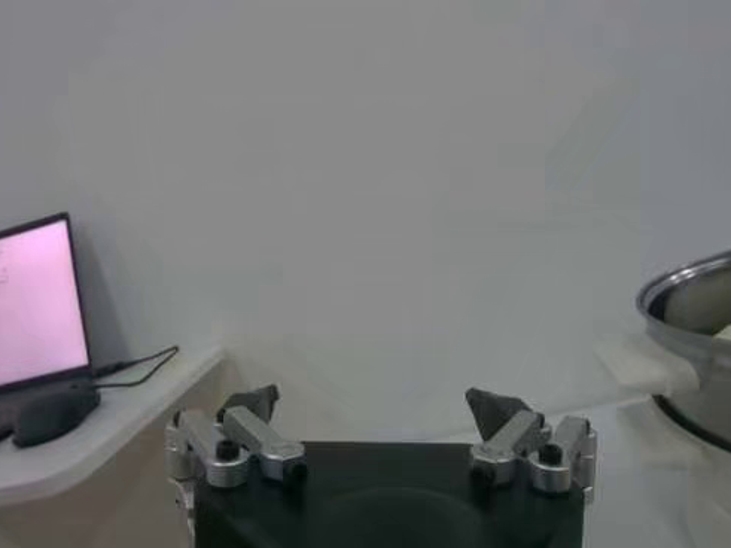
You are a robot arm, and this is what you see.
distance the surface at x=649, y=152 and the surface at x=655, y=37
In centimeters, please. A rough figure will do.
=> They're about 14 cm apart.
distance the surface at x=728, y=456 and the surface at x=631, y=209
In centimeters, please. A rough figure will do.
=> They're about 40 cm apart.
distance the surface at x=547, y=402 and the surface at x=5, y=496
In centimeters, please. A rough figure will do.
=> They're about 62 cm apart.
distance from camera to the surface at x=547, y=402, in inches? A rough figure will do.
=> It's about 27 in away.
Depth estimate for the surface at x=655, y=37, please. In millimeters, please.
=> 596 mm from the camera.
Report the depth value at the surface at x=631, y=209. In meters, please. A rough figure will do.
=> Looks like 0.63 m.
